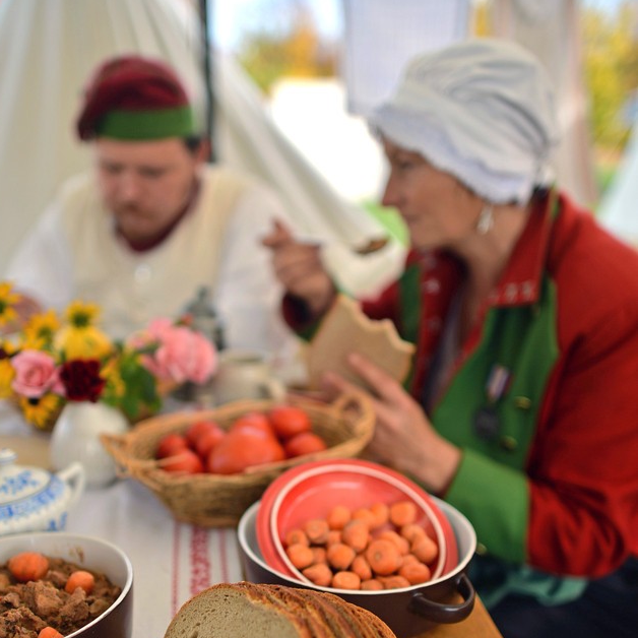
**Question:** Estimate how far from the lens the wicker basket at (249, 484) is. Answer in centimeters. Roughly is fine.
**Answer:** The camera is 95 centimeters from the wicker basket at (249, 484).

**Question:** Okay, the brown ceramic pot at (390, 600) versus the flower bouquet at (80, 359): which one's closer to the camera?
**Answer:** The closer one is the brown ceramic pot.

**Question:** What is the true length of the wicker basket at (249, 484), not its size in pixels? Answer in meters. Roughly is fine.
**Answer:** around 0.28 meters

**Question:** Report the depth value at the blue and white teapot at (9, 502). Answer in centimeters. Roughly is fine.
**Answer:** Around 89 centimeters.

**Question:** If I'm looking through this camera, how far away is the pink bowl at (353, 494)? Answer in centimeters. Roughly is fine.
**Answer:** Looks like 92 centimeters.

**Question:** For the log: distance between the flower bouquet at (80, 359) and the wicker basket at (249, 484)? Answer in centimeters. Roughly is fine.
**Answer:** Straight line: 27 centimeters.

